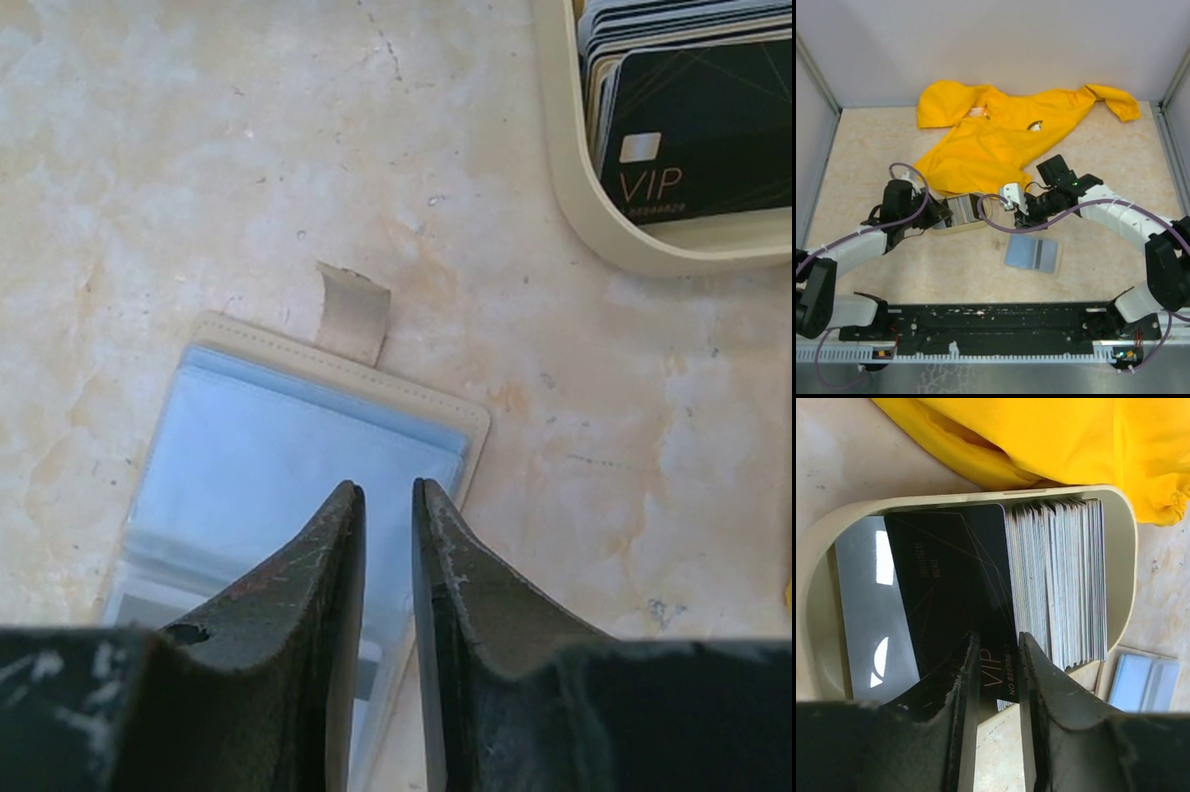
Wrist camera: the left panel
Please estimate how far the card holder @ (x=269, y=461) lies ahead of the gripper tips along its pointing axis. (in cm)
about 5.4 cm
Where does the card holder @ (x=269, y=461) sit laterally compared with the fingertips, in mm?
left 40 mm
